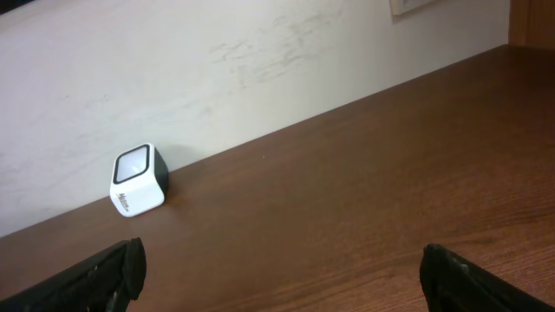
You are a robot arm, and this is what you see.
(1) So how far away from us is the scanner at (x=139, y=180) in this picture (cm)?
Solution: I'd estimate 50.5 cm.
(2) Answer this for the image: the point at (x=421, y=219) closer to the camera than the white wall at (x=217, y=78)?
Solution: Yes.
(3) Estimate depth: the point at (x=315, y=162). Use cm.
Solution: Roughly 46.9 cm.
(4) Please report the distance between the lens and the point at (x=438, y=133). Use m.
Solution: Somewhere near 0.417 m.
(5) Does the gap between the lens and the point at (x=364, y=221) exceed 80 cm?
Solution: No.
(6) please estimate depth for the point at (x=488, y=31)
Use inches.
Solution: Roughly 22.8 in from the viewpoint.
